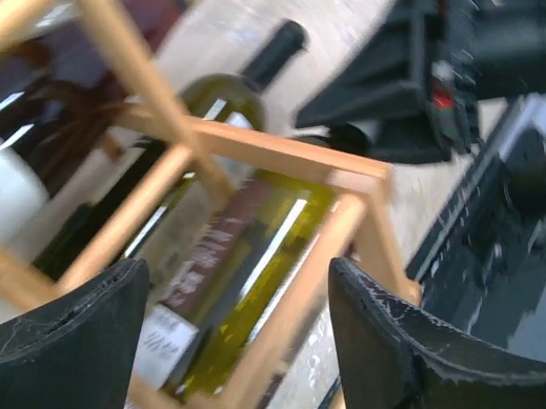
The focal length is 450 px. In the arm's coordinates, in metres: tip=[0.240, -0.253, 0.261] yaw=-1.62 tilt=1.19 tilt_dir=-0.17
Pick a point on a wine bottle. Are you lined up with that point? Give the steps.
Wine bottle: at (221, 98)
Where the gripper would land if lowered straight down: (198, 292)
Gap right in the picture: about 0.022 m
Gap up in the picture: about 0.145 m
Picture right, in the arm's axes = (cos(yaw), sin(yaw)) = (cos(-1.62), sin(-1.62)) = (-0.049, -0.999)
Picture up, in the arm's axes = (-sin(yaw), cos(yaw)) = (0.999, -0.049)
Move = gap right * picture right + gap up * picture up = 0.022 * (-0.049, -0.999) + 0.145 * (0.999, -0.049) = (0.144, -0.029) m
Target = tip + move = (0.240, -0.253) + (0.144, -0.029) = (0.384, -0.282) m
Length of the move = sqrt(0.144^2 + (-0.029)^2) = 0.147 m
Lined up (within 0.02 m)? 0.147 >= 0.02, so no
